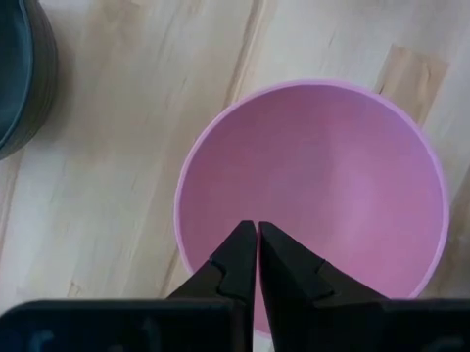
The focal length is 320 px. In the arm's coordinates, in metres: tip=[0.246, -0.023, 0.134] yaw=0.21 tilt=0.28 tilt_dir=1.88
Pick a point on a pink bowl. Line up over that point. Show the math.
Pink bowl: pixel (322, 186)
Where the gripper would land: (246, 194)
Gap right in the picture: about 0.058 m
Gap up in the picture: about 0.004 m
Picture right, in the arm's axes = (cos(yaw), sin(yaw)) = (cos(0.21), sin(0.21)) = (0.978, 0.208)
Picture up, in the arm's axes = (-sin(yaw), cos(yaw)) = (-0.208, 0.978)
Move = gap right * picture right + gap up * picture up = 0.058 * (0.978, 0.208) + 0.004 * (-0.208, 0.978) = (0.056, 0.016) m
Target = tip + move = (0.246, -0.023) + (0.056, 0.016) = (0.302, -0.007) m
Length of the move = sqrt(0.056^2 + 0.016^2) = 0.058 m
Lined up already (within 0.02 m)? 0.058 >= 0.02, so no
